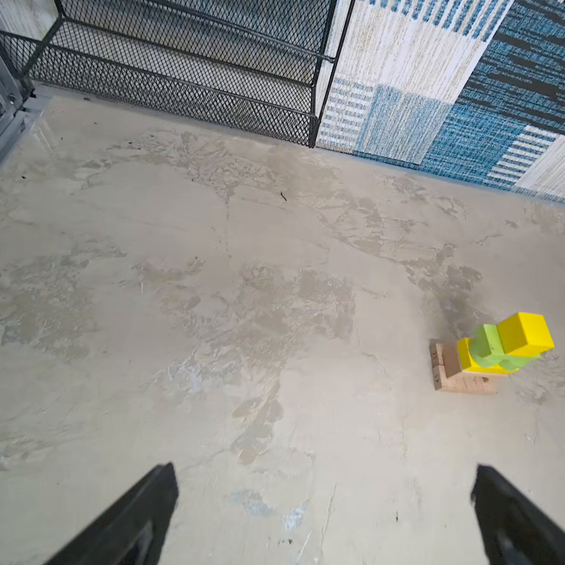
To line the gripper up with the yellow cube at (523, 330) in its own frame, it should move 186 millimetres right and 87 millimetres down.
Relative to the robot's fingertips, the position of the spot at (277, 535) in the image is lower.
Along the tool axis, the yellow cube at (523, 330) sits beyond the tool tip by 174 millimetres.
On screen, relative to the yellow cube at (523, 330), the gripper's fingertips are lower.
